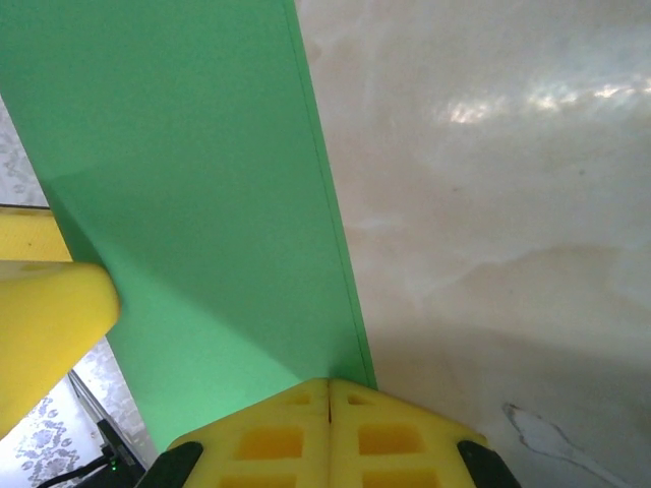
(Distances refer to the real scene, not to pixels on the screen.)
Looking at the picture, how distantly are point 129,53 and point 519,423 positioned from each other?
0.102 m

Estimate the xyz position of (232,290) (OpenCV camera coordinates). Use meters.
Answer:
(-0.022, 0.010, 0.095)

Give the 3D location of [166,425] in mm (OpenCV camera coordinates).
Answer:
(-58, 64, 144)

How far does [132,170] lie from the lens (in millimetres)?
100

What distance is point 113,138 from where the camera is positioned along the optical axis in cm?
9.9

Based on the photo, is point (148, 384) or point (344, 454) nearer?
point (344, 454)

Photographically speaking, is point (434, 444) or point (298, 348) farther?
point (298, 348)

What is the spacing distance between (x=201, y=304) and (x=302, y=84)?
6.3cm

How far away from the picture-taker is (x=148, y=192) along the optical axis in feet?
0.326

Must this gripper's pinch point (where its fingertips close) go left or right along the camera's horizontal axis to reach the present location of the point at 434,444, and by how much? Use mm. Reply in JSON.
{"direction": "right", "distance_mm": 17}

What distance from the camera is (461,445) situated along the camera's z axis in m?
0.062

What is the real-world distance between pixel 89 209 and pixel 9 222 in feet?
0.153

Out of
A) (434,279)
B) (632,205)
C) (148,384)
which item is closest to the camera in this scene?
(632,205)

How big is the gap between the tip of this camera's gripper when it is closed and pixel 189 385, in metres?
0.053

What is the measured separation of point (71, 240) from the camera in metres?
0.131

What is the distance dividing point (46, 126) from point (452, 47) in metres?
0.116

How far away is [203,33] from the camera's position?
0.072 meters

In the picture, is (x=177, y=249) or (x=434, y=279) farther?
(x=177, y=249)

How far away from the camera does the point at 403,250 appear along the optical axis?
0.212 feet

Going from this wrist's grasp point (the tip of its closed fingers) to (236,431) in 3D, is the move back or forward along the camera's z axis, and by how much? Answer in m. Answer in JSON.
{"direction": "back", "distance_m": 0.025}

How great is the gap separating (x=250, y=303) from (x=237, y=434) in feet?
0.105

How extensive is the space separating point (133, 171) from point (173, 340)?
0.050 m

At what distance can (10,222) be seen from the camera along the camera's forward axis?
0.457 feet

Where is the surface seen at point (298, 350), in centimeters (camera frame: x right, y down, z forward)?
(-0.6, 2.3, 9.0)

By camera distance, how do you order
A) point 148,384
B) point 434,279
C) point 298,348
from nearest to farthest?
1. point 434,279
2. point 298,348
3. point 148,384

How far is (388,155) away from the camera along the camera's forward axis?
60 millimetres

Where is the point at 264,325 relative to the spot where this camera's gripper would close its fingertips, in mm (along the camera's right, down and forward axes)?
(-15, -17, 0)
